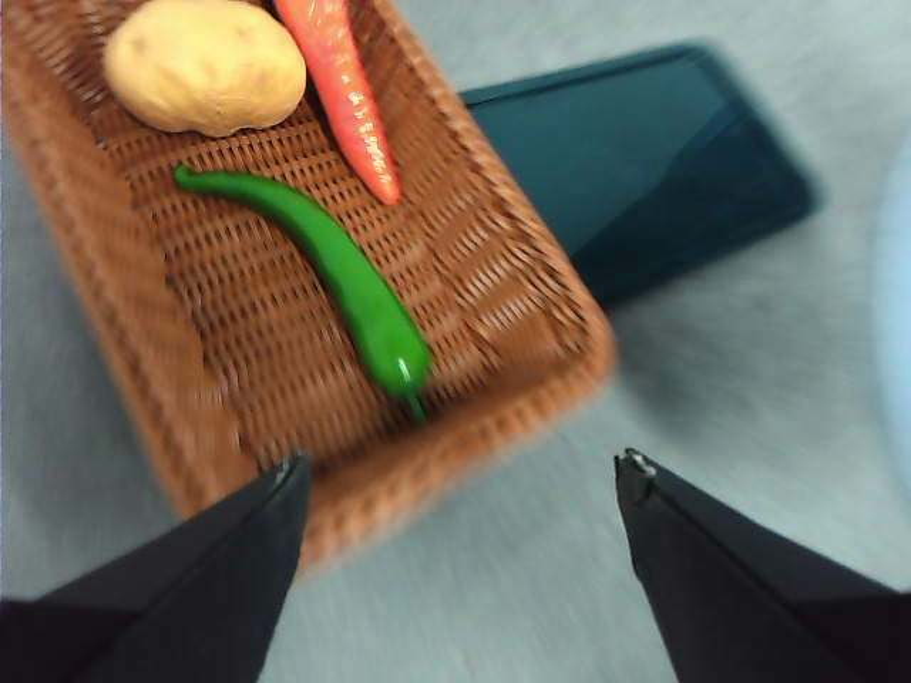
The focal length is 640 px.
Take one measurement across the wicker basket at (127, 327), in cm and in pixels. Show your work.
True size ≈ 20.7 cm
Opposite edges: (96, 328), (456, 95)
Size in the image = √((456 - 96)² + (328 - 95)²) = 429 px
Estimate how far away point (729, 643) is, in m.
0.09
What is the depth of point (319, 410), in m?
0.31
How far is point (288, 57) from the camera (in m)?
0.33
